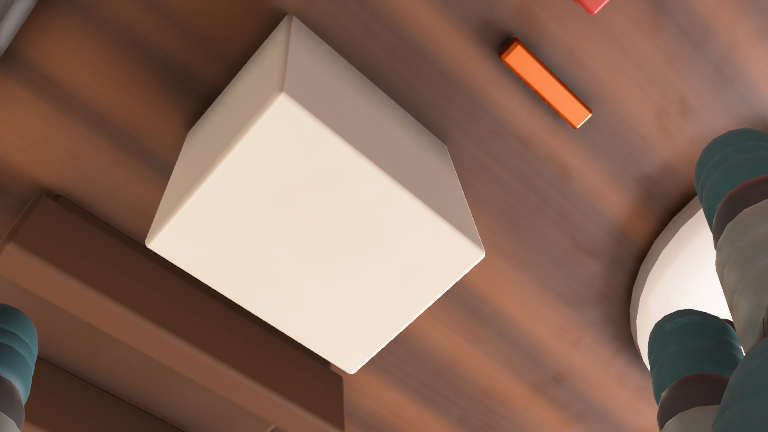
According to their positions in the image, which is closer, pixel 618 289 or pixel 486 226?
pixel 486 226

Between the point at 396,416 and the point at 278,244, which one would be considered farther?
the point at 396,416

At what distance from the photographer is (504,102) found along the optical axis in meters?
0.311

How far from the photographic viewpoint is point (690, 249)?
33.8 cm

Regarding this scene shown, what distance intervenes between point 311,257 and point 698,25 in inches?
7.61

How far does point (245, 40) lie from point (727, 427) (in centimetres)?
25.8

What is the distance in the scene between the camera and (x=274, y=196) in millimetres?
224

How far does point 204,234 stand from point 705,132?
0.756ft

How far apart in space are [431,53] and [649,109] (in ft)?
0.337

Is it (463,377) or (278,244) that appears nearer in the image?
(278,244)

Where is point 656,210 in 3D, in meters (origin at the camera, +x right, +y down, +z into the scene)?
(0.132, -0.003, 0.345)

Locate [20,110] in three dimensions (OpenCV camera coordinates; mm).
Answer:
(-151, -44, 296)

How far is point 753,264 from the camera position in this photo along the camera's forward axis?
0.087 m

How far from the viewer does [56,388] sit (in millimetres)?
337

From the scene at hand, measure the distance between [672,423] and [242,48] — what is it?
0.228m

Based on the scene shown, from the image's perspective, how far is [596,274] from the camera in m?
0.362

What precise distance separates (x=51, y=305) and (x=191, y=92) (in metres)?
0.123

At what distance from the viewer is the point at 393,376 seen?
385 mm

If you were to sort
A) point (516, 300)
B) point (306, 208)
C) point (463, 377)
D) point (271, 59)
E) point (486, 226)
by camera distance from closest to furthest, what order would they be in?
point (306, 208) < point (271, 59) < point (486, 226) < point (516, 300) < point (463, 377)

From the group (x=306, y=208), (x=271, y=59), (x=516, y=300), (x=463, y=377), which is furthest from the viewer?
(x=463, y=377)

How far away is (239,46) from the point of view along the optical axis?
28.9cm

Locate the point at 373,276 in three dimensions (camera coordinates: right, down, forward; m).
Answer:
(-0.004, 0.021, 0.242)

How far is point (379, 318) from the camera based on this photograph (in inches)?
9.88
